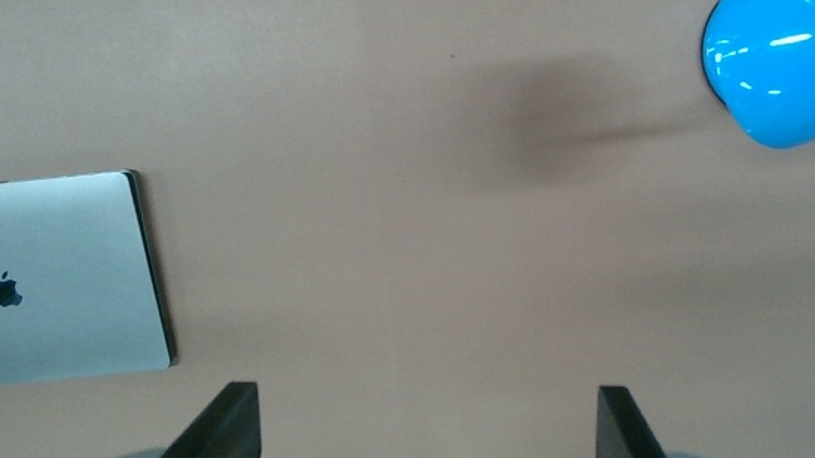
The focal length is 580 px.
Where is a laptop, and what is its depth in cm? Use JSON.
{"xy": [76, 293], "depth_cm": 58.5}
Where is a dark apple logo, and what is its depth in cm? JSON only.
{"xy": [3, 289], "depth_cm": 58.4}
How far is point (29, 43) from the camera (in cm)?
55.2
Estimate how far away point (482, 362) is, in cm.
60.6
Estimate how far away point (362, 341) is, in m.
0.602
